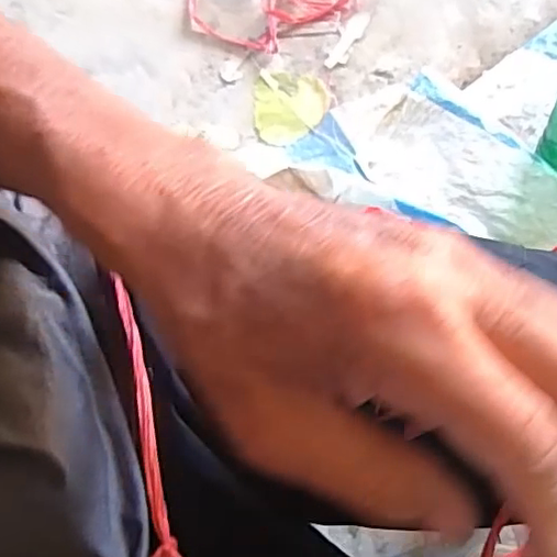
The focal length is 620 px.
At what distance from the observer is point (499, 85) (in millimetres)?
898

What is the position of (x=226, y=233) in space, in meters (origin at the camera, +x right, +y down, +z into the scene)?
(-0.013, -0.012, 0.175)

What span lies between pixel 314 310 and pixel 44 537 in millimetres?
176

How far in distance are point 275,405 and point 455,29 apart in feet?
3.059

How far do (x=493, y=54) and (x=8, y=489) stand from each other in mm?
918

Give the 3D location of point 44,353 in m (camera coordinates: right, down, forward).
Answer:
(-0.098, 0.033, 0.284)

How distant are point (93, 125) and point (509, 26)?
3.040 feet

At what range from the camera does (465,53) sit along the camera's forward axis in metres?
0.941

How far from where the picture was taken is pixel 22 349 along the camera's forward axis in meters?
0.286

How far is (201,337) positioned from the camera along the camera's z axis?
168mm

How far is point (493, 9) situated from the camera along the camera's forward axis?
0.977 meters

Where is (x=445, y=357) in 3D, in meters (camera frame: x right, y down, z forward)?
(0.039, 0.018, 0.138)

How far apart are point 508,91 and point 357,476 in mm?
858

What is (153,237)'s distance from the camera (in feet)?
0.605

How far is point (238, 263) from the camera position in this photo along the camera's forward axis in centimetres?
16.8

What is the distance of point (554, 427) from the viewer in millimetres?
140

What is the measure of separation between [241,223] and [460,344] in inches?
2.78

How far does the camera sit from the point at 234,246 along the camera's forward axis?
17.2 centimetres

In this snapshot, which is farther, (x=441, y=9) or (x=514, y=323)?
(x=441, y=9)
